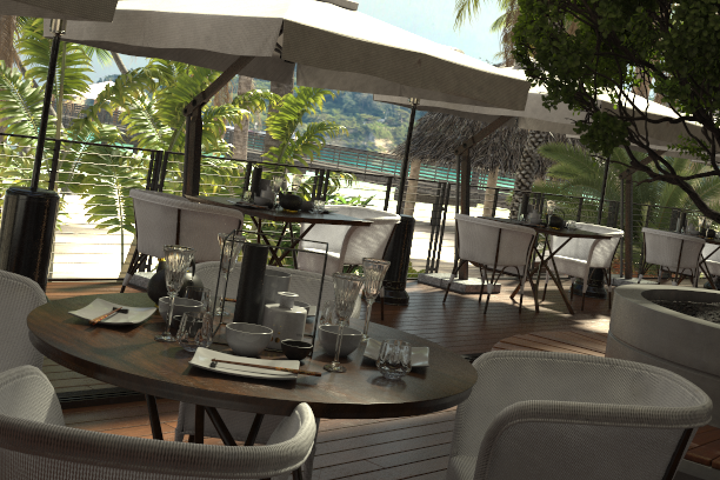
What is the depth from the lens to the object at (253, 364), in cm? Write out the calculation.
Opposite edges: (191, 357), (320, 375)
Physical span parallel to the image plane ≈ 29.4 cm
Apparent span = √((320 - 191)² + (375 - 357)²) = 130 px
Focal length ≈ 1040 px
Depth = focal length · physical span / apparent span = 1040 · 29.4 / 130 = 235.2 cm
